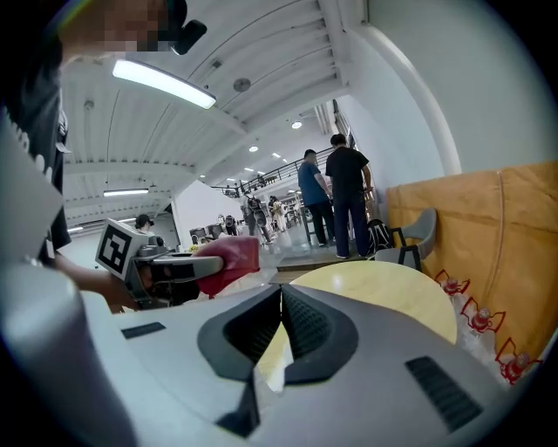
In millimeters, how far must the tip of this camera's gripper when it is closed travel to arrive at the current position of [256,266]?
125

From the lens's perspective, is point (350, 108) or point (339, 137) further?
point (350, 108)

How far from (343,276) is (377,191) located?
2.393 metres

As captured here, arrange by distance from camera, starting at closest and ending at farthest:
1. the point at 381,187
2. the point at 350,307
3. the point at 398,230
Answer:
the point at 350,307, the point at 398,230, the point at 381,187

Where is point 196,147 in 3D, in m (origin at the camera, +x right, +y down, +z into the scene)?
(-1.851, -1.558, 2.385)

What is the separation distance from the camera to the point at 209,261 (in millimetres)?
166

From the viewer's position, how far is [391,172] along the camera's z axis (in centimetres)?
131.9

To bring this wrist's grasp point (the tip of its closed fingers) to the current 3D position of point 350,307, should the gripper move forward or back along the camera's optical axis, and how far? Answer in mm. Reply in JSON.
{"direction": "back", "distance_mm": 45}

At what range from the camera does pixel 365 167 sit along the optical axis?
1511mm

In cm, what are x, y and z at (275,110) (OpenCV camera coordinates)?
(-10.0, -192.0, 193.2)

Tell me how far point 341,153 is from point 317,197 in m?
0.763

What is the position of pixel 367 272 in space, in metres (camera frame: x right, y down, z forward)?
(0.358, 0.223, 0.460)

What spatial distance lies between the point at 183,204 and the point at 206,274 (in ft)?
16.841

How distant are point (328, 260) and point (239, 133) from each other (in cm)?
271.6

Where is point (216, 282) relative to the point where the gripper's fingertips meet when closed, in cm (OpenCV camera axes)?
(-8.7, 4.0, 6.3)

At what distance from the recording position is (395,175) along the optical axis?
124.9 centimetres

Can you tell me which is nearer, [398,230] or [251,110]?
[398,230]

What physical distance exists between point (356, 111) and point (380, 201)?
65.51 inches

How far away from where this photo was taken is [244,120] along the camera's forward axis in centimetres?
213.5

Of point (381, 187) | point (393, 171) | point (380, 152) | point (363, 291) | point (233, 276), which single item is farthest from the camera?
point (381, 187)

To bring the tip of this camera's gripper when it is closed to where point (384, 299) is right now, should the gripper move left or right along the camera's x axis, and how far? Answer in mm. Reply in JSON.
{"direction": "right", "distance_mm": 327}

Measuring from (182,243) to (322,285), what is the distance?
495.5 cm

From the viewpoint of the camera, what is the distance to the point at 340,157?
1.451 meters

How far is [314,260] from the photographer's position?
1.928 m

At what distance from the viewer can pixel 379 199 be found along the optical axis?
6.809 ft

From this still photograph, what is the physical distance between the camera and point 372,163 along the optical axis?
1.959 m
